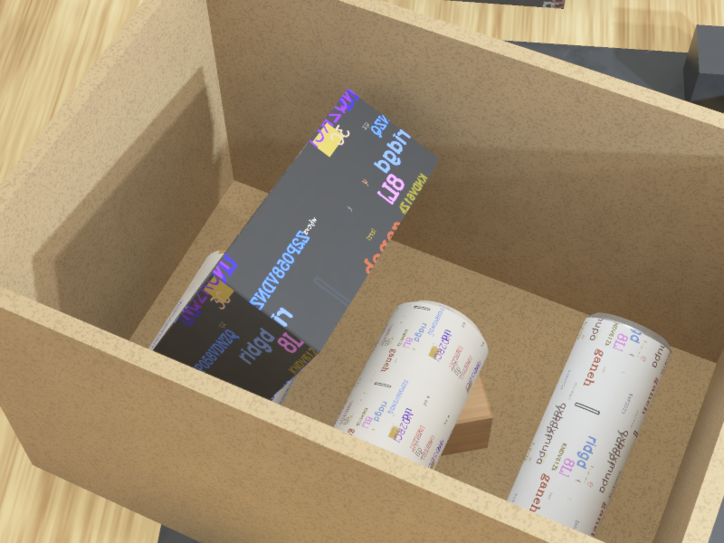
how far is it the can at (592, 423) to the spot at (669, 375)
I need it in centimeters. Roughly is fine. Answer: 15 cm
how far is it the spot at (599, 147) to the jar at (415, 382)
I need it in centimeters. Roughly is fine. Answer: 17 cm
how far is it the box at (302, 252) to the spot at (220, 539)
I need it in centimeters. Roughly is fine. Answer: 20 cm
how far is it the spot at (395, 11) to the spot at (451, 426)
I need it in centimeters. Roughly is fine. Answer: 24 cm
how far is it the spot at (72, 411) to the spot at (160, 61)
I need it in centimeters. Roughly is fine. Answer: 21 cm
How far away does the can at (592, 423) sit from the point where this was shot? I need it in centimeters. Roughly is fine. Answer: 69 cm
Say the depth of the spot at (220, 539). I need it in centimeters. Roughly is fine. Answer: 74 cm
Guess how far the box at (302, 252) is from the lens. I need it in centimeters. Roughly is fine. Answer: 65 cm
